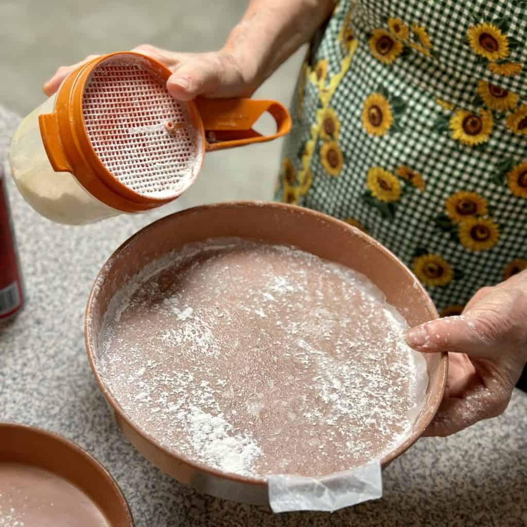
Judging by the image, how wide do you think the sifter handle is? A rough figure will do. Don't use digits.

three centimetres

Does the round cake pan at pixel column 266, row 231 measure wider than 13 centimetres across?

yep

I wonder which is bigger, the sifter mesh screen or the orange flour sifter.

the orange flour sifter

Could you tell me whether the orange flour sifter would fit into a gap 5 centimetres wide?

nope

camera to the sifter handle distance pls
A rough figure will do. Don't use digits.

sixty-six centimetres

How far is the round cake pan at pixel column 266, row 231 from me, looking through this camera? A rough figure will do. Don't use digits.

sixty-seven centimetres

